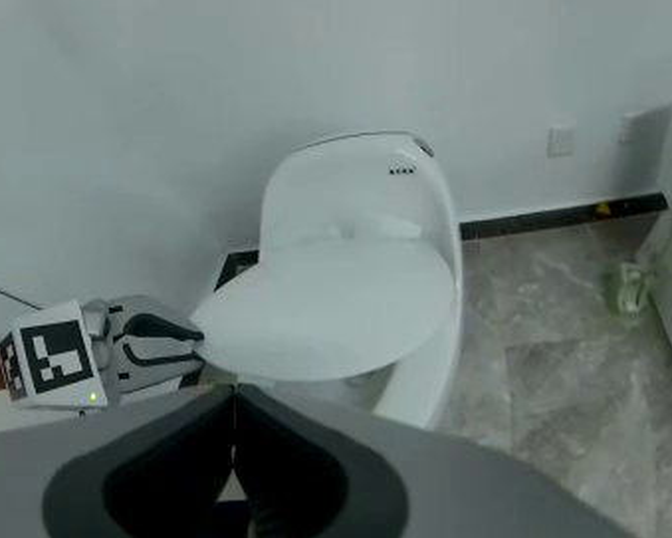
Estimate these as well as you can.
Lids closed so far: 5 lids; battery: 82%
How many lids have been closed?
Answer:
5 lids
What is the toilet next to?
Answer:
The toilet is next to a pale wall.
Please give distance of the spot at pixel (490, 165) from the white toilet at (357, 177). Report lengths in centimetres. Answer in JSON.
Answer:
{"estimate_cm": 51.1}
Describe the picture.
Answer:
A second gripper with a black-and-white marker reaches toward the seat or lid of a white toilet by a pale wall, with a grey floor to the right.
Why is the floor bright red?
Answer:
It isn't red; the floor is grey.
